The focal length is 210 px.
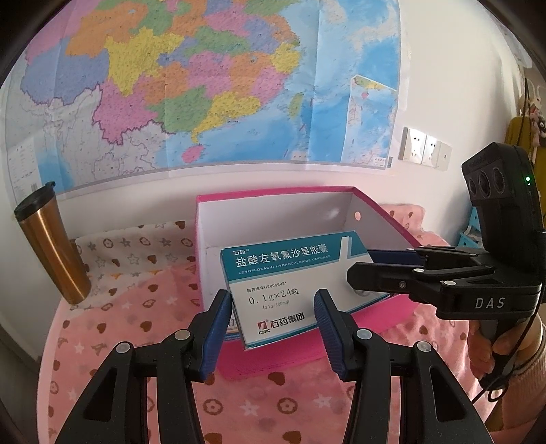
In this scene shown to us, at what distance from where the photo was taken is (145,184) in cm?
30.4

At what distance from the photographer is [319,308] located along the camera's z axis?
10.6 centimetres

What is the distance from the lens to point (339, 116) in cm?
32.5

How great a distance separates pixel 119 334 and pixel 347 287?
0.957ft

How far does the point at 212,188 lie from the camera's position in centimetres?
34.6

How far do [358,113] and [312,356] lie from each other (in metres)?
0.410

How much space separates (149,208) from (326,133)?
347 millimetres

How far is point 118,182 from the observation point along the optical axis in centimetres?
28.3

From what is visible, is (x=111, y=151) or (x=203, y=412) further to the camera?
(x=111, y=151)

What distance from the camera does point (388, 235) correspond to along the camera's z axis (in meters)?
0.312

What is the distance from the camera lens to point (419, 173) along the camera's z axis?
0.449 metres

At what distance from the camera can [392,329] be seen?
0.257 m

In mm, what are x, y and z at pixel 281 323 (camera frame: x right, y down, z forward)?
(4, 47, 113)

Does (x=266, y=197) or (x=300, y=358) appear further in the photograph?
(x=266, y=197)

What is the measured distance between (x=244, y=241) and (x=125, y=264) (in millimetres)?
238

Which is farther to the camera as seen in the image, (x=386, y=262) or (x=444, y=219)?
(x=444, y=219)

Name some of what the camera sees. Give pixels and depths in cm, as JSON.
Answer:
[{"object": "pink patterned cloth", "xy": [136, 307], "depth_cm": 25.4}, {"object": "map", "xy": [204, 85], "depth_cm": 24.2}]

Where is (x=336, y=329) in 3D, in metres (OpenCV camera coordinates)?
(0.027, 0.038, 0.081)
